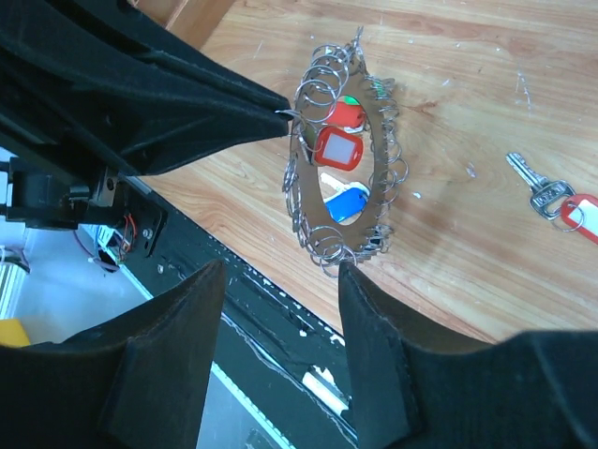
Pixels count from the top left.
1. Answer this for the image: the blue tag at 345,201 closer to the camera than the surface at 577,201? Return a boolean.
False
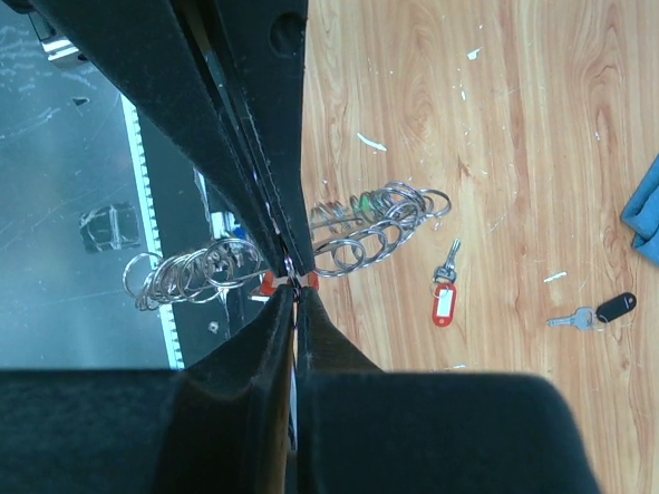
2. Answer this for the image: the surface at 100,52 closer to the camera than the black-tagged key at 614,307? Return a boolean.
True
